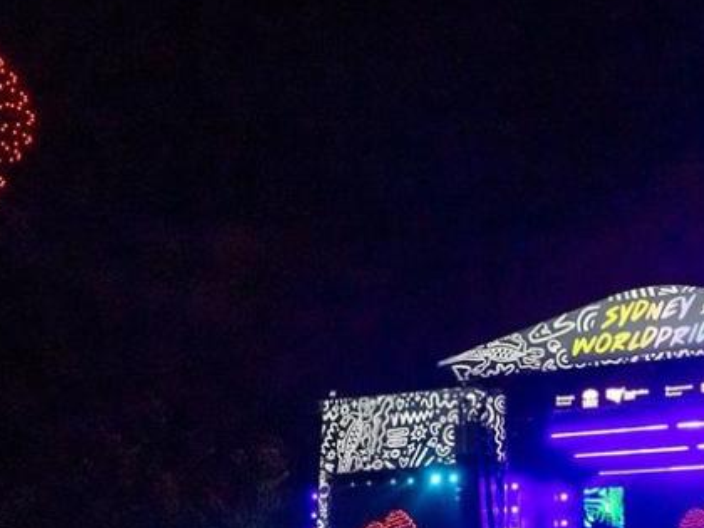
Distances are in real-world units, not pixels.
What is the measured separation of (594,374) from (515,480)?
290 centimetres

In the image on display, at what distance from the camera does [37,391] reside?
2291 cm

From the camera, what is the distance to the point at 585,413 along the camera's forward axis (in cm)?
2405

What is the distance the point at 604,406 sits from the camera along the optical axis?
23467mm

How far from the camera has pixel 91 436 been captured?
24.1m

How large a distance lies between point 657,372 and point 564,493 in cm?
438

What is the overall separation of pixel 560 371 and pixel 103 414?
8.93 metres

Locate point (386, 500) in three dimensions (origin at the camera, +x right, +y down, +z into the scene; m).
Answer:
(0.73, 5.02, 26.58)

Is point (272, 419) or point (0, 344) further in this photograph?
point (272, 419)

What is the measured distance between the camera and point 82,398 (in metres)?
23.9

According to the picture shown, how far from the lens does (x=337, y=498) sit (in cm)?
2710

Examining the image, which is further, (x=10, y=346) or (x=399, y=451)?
(x=399, y=451)

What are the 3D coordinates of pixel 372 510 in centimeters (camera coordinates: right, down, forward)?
(45, 523, 2658)

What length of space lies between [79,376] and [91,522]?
3112 mm

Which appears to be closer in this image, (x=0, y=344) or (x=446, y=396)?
(x=0, y=344)

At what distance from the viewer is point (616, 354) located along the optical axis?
914 inches

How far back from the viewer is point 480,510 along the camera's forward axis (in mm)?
24548

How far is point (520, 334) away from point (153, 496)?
8326 mm

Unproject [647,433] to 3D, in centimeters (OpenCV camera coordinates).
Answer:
(581, 333, 2443)

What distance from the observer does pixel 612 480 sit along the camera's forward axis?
88.7ft

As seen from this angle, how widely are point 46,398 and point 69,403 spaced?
0.65 meters
